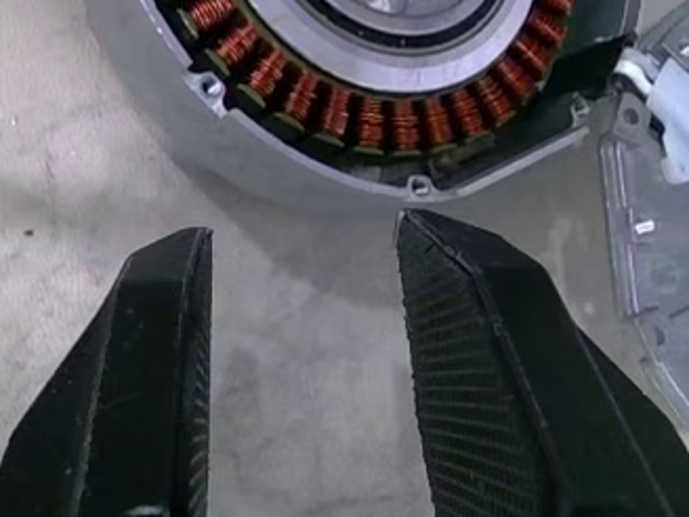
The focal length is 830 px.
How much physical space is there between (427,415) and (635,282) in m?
0.06

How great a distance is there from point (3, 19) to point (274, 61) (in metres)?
0.04

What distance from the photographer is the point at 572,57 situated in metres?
0.14

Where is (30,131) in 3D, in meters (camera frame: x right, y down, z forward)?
(-0.048, -0.020, 0.122)

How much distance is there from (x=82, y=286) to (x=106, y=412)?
0.07 metres

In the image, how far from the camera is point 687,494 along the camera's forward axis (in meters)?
0.07

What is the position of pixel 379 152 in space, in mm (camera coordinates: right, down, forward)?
(5, -17, 130)

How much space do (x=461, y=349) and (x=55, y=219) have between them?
0.235 ft

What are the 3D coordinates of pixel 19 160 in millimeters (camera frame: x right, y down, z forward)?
(-50, -15, 122)

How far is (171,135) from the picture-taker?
129mm

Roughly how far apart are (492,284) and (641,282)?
6.6 cm

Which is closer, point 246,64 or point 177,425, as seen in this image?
point 177,425

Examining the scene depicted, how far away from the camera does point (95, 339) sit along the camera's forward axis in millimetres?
72

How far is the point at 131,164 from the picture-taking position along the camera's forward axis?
0.13 metres

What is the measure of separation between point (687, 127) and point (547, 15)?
28 mm

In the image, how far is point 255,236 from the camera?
13.8 centimetres

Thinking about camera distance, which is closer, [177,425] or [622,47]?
[177,425]

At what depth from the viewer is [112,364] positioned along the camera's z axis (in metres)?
0.07

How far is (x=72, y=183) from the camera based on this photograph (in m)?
0.12

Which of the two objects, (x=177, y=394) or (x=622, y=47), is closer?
(x=177, y=394)

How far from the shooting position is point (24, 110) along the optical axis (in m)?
0.12
